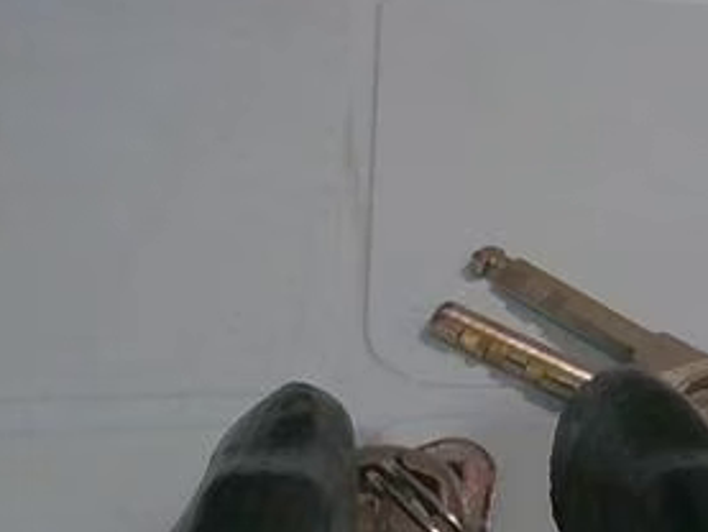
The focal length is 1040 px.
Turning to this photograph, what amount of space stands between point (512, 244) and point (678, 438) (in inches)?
2.97

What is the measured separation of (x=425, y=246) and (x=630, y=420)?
0.229ft

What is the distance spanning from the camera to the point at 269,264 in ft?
0.481

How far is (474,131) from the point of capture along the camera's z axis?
0.176 meters

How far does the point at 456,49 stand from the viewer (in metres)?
0.197

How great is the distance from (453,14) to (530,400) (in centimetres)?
9.5

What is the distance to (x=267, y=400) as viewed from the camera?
91 millimetres

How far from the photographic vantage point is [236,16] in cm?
20.1

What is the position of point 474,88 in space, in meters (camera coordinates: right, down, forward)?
(0.021, -0.031, 0.187)

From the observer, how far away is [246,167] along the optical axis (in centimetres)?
16.5

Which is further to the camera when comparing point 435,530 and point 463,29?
point 463,29

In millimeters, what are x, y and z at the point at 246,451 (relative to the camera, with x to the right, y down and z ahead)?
(-8, 14, 80)

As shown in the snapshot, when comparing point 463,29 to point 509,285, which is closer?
point 509,285

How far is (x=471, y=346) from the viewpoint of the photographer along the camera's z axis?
135 millimetres

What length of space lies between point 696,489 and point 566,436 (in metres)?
0.021

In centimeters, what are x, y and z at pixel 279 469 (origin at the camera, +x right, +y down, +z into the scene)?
(-0.5, 1.5, 7.5)

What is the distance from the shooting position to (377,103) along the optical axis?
0.181 meters

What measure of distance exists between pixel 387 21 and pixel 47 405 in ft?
0.357

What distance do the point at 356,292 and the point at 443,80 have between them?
0.195 feet

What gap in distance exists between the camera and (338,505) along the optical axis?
0.251 feet
